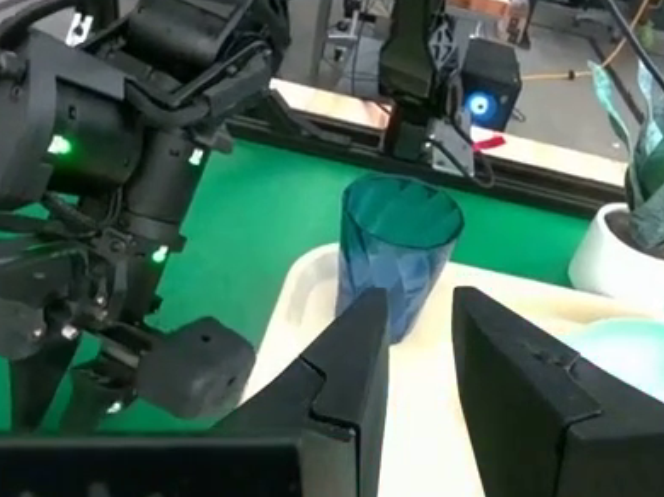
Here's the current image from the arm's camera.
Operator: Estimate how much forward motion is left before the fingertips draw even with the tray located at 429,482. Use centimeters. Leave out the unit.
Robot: 18.4
